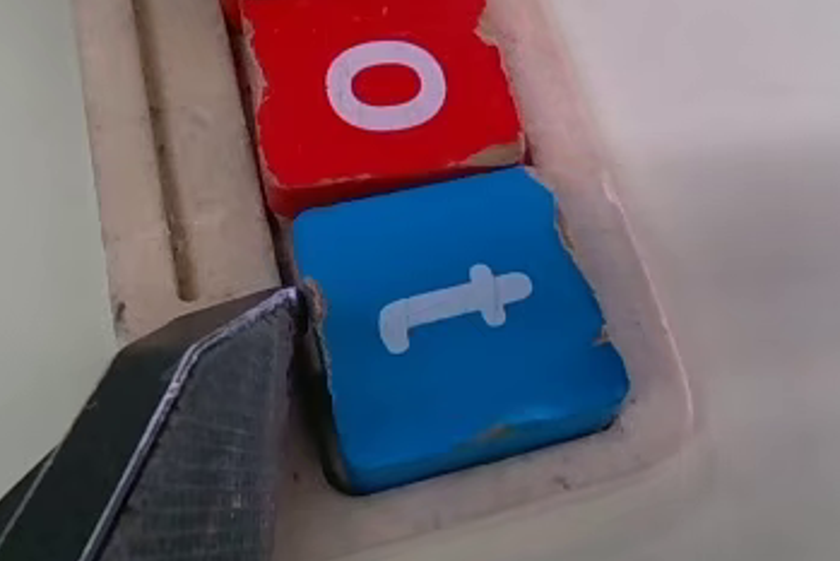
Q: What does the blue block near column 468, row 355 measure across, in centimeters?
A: Width-wise, the blue block near column 468, row 355 comes in at 3.0 cm.
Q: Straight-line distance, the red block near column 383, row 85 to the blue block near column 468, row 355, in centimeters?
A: Measured in 3D, the distance from the red block near column 383, row 85 to the blue block near column 468, row 355 is 3.6 cm.
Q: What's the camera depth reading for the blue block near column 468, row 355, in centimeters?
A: The blue block near column 468, row 355 lies at roughly 10.1 cm from the camera.
